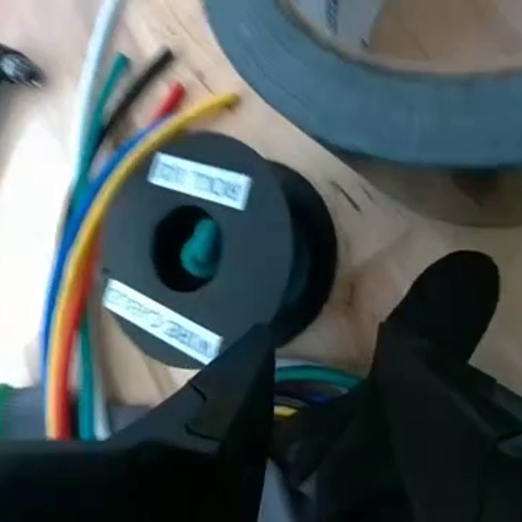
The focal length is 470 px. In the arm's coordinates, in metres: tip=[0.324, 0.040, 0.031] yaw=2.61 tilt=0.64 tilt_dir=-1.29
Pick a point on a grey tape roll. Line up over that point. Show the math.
Grey tape roll: at (479, 87)
Where the gripper would land: (375, 327)
Error right in the picture ≈ 0.037 m
Error up in the picture ≈ 0.037 m
Picture right, in the arm's axes = (cos(yaw), sin(yaw)) = (cos(2.61), sin(2.61)) = (-0.862, 0.507)
Picture up, in the arm's axes = (-sin(yaw), cos(yaw)) = (-0.507, -0.862)
Move = error right · picture right + error up · picture up = 0.037 · (-0.862, 0.507) + 0.037 · (-0.507, -0.862) = (-0.051, -0.013) m
Goal = tip + move = (0.324, 0.040) + (-0.051, -0.013) = (0.273, 0.027) m
Distance to move = √((-0.051)² + (-0.013)²) = 0.053 m
Lined up already (within 0.02 m)? 0.053 ≥ 0.02, so no
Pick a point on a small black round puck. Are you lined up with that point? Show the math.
Small black round puck: at (210, 261)
Where the gripper would land: (375, 327)
Error right in the picture ≈ -0.038 m
Error up in the picture ≈ 0.018 m
Picture right, in the arm's axes = (cos(yaw), sin(yaw)) = (cos(2.61), sin(2.61)) = (-0.862, 0.507)
Picture up, in the arm's axes = (-sin(yaw), cos(yaw)) = (-0.507, -0.862)
Move = error right · picture right + error up · picture up = -0.038 · (-0.862, 0.507) + 0.018 · (-0.507, -0.862) = (0.024, -0.035) m
Goal = tip + move = (0.324, 0.040) + (0.024, -0.035) = (0.348, 0.005) m
Distance to move = √(0.024² + (-0.035)²) = 0.042 m
Lined up (within 0.02 m)? 0.042 ≥ 0.02, so no
